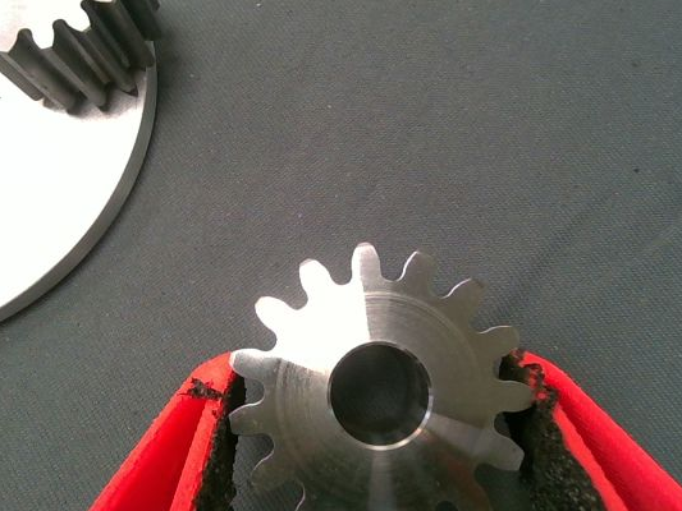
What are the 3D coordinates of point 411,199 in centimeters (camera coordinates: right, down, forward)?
(1.8, -1.5, 12.9)

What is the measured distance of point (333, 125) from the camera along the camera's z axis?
0.432 feet

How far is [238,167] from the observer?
0.420 ft

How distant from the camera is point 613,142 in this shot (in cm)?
13.4

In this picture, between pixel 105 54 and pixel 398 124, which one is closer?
pixel 105 54

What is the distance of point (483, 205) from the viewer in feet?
0.422

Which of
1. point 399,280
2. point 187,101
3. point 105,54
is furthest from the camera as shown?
point 187,101

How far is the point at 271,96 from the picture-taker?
0.132 m

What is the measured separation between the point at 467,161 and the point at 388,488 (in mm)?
87

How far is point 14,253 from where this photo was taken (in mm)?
114

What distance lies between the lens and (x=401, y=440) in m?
0.075

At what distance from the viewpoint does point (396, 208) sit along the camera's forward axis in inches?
5.04

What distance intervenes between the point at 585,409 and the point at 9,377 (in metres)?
0.122

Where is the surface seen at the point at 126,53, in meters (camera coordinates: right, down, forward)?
(-0.053, -0.050, 0.119)

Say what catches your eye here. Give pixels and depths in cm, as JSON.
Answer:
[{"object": "smaller gear", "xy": [301, 417], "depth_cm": 7.5}, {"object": "round silver plate", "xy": [31, 206], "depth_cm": 11.6}]

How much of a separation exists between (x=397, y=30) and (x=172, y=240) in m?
0.086

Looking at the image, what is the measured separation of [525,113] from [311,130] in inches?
2.33

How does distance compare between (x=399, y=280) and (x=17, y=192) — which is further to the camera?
(x=17, y=192)
